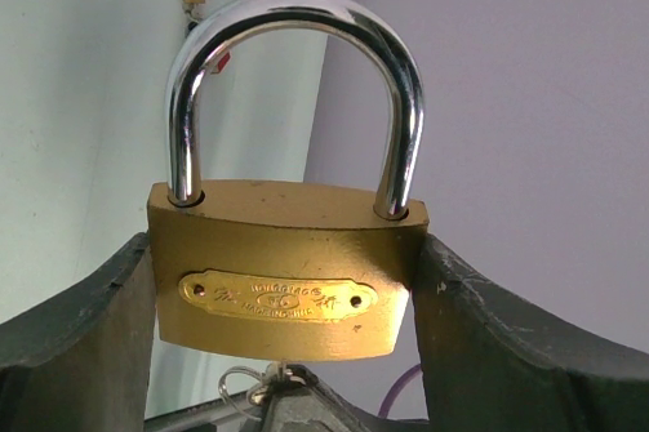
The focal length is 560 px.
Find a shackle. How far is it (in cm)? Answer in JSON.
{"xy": [279, 9], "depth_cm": 10.4}
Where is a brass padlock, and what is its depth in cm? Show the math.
Location: (287, 255)
Edges: (170, 174), (412, 174)
Apparent span = 412 - 170 = 242 px
Physical span ≈ 5.5 cm
Depth = focal length * physical span / apparent span = 560 * 5.5 / 242 = 12.7 cm
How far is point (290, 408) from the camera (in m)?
0.181
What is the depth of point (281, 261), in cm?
13.2
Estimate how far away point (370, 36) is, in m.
0.106
